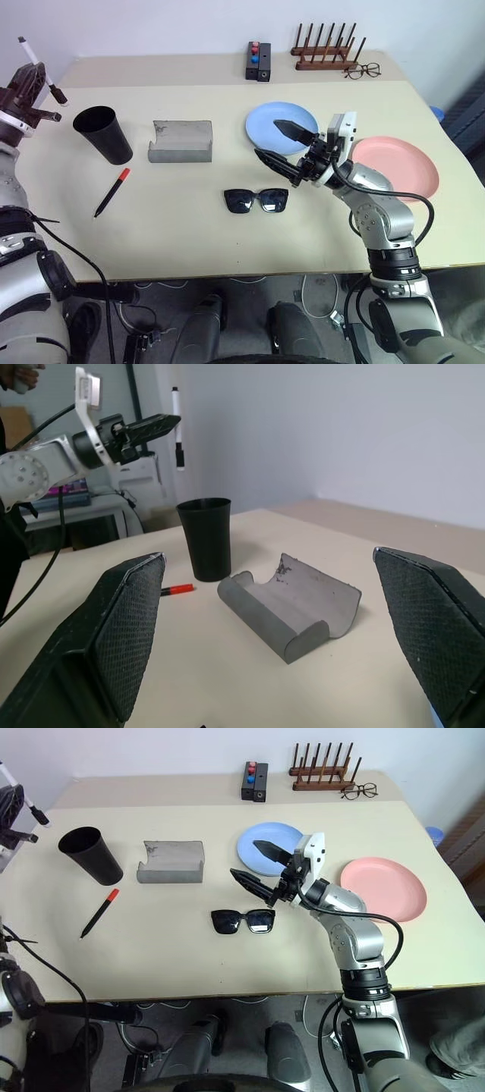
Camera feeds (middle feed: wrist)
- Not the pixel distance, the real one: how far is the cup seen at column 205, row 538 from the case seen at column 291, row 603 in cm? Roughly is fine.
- ~15 cm
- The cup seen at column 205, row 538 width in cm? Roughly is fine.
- I'd estimate 7 cm.
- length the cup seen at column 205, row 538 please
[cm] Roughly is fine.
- It measures roughly 13 cm.
